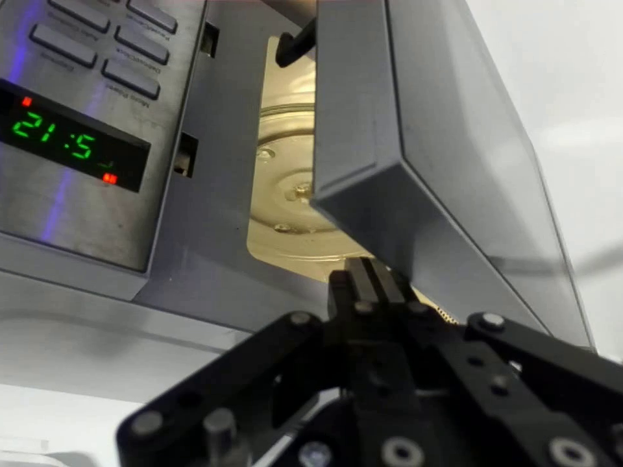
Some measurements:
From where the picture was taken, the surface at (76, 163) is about 15.3 cm away.
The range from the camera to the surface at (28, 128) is 14.6 cm.
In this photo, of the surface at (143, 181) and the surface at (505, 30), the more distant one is the surface at (505, 30).
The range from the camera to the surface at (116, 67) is 17.7 cm.
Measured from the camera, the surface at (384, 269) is 15.9 cm away.
